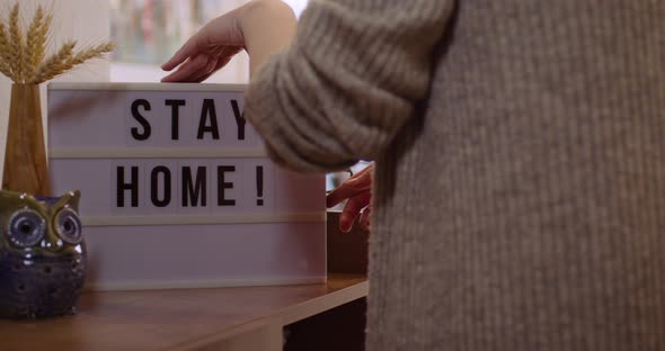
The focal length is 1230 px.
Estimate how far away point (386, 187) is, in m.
1.05
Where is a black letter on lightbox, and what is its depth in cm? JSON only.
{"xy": [141, 119], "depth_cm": 133.1}
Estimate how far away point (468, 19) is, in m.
0.98
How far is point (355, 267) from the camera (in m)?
1.48
